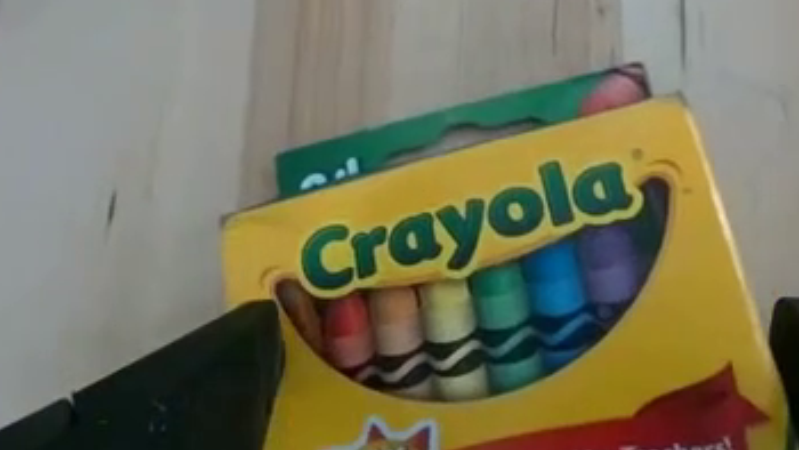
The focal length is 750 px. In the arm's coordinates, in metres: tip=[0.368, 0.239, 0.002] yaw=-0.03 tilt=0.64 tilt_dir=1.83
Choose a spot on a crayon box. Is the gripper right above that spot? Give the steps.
Crayon box: pixel (512, 407)
Spot straight below the gripper: (545, 344)
Error right in the picture ≈ -0.004 m
Error up in the picture ≈ -0.009 m
Picture right, in the arm's axes = (cos(yaw), sin(yaw)) = (cos(-0.03), sin(-0.03)) = (1.000, -0.030)
Picture up, in the arm's axes = (-sin(yaw), cos(yaw)) = (0.030, 1.000)
Move = error right × picture right + error up × picture up = -0.004 × (1.000, -0.030) + (-0.009) × (0.030, 1.000) = (-0.004, -0.009) m
Target = tip + move = (0.368, 0.239) + (-0.004, -0.009) = (0.364, 0.230) m
Length of the move = √((-0.004)² + (-0.009)²) = 0.010 m
Lined up (within 0.02 m)? 0.010 < 0.02, so yes
